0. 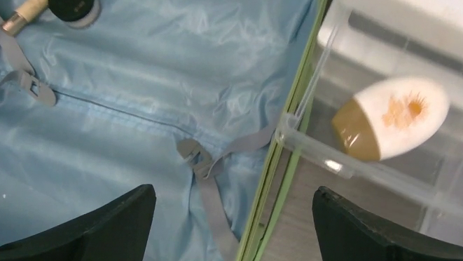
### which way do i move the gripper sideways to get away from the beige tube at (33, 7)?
right

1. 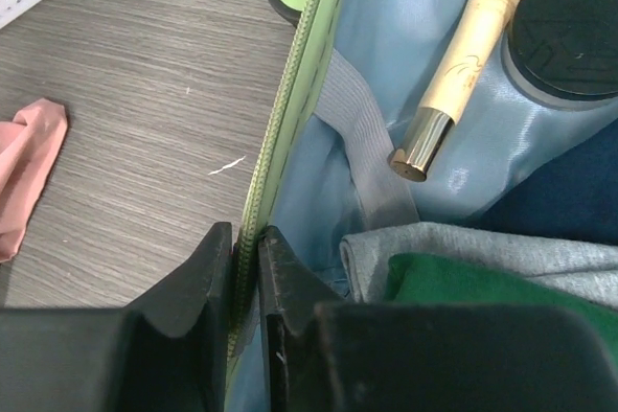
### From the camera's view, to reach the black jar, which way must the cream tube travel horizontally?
right

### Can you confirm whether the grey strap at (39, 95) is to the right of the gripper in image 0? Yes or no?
no

